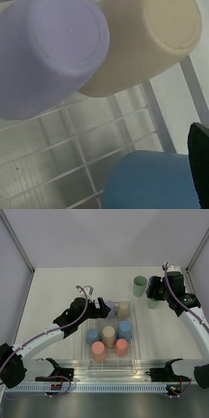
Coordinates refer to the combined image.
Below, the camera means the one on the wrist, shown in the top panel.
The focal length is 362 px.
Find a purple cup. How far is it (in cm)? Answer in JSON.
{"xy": [40, 53], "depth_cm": 18.4}
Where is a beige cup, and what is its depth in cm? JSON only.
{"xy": [150, 40], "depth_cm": 22.3}
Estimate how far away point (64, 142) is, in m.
0.345
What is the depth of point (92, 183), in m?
0.347
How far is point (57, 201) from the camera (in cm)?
33.0
